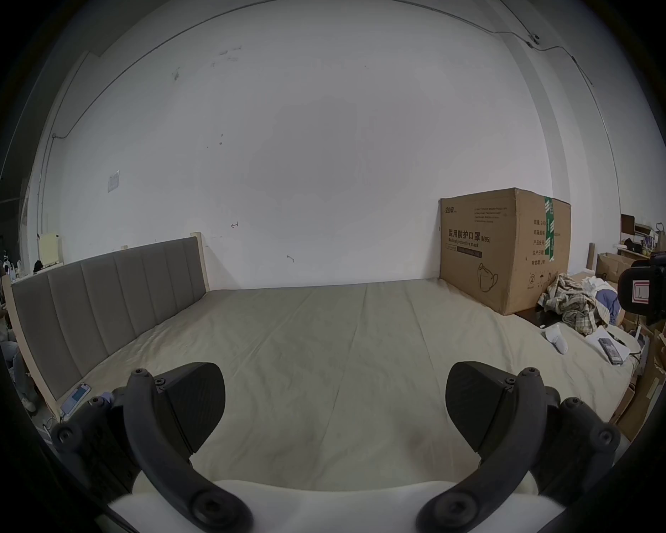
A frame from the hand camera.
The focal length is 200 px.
<question>Please report the distance between the lens and point (336, 351). Reply in plain English.</question>
<answer>About 539 millimetres.</answer>
<question>Please report the distance between the lens and point (407, 309). Reply in plain English.</question>
<answer>About 769 millimetres.</answer>
<question>Please report the distance between the lens and point (423, 165). Reply in plain English.</question>
<answer>About 1040 millimetres.</answer>
<question>Please report the distance between the lens and point (343, 87). Reply in plain English.</question>
<answer>About 925 millimetres.</answer>
<question>Please report the distance between the lens and point (307, 195). Reply in plain English.</question>
<answer>About 1088 millimetres.</answer>
<question>Please report the distance between the lens and point (328, 219). Reply in plain English.</question>
<answer>About 1119 millimetres.</answer>
<question>Is point (290, 261) less than 510 millimetres from the camera? Write 1 for yes and 0 for no.</question>
<answer>0</answer>
